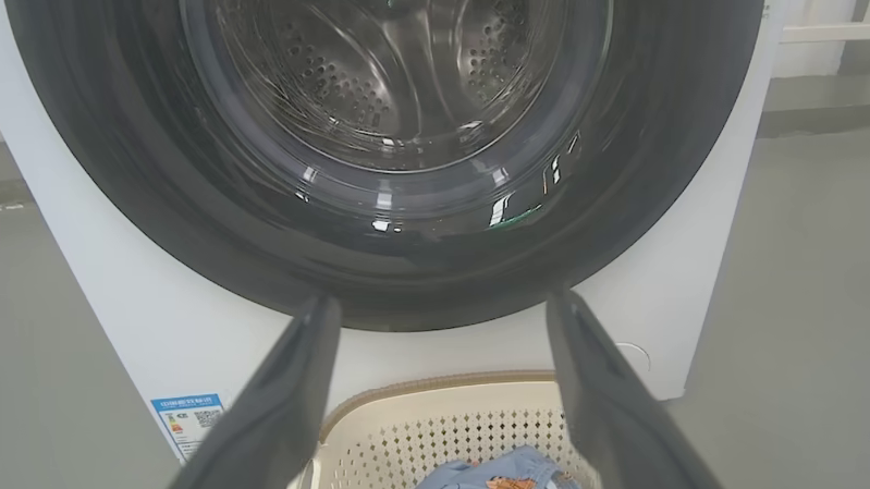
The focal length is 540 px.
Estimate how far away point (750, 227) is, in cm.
92.6
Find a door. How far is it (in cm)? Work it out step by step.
Position in the image: (88, 102)
Endpoints: (32, 81), (740, 81)
Size in the image = 740 − 32 = 708 px
Actual size ≈ 46.4 cm
Depth = focal length × actual size ÷ size in the image = 540 × 46.4 ÷ 708 = 35.4 cm
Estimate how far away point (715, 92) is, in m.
0.37
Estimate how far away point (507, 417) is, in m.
0.53
